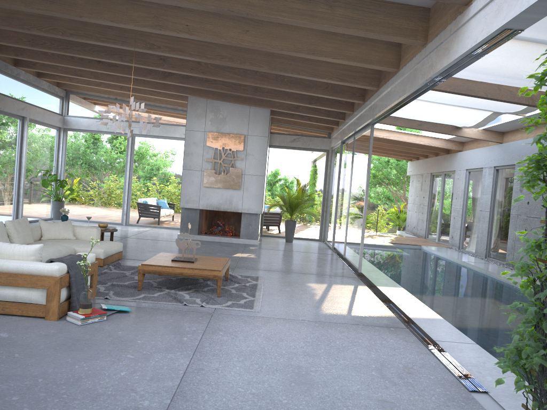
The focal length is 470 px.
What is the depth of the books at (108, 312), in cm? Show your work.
Opposite edges: (101, 305), (118, 311)
Actual span ~ 19.3 cm
Span in pixels = sqrt((118 - 101)**2 + (311 - 305)**2) = 18 px
Distance from the camera = focal length * actual span / span in pixels = 470 * 19.3 / 18 = 503.9 cm
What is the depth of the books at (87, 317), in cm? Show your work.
Opposite edges: (66, 316), (106, 315)
Actual span ~ 38.4 cm
Span in pixels = sqrt((106 - 66)**2 + (316 - 315)**2) = 40 px
Distance from the camera = focal length * actual span / span in pixels = 470 * 38.4 / 40 = 451.2 cm
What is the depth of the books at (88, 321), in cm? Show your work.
Opposite edges: (66, 319), (106, 319)
Actual span ~ 38.5 cm
Span in pixels = 106 - 66 = 40 px
Distance from the camera = focal length * actual span / span in pixels = 470 * 38.5 / 40 = 452.4 cm
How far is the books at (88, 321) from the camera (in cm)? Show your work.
Opposite edges: (66, 320), (106, 319)
Actual span ~ 38.3 cm
Span in pixels = sqrt((106 - 66)**2 + (320 - 319)**2) = 40 px
Distance from the camera = focal length * actual span / span in pixels = 470 * 38.3 / 40 = 450.0 cm
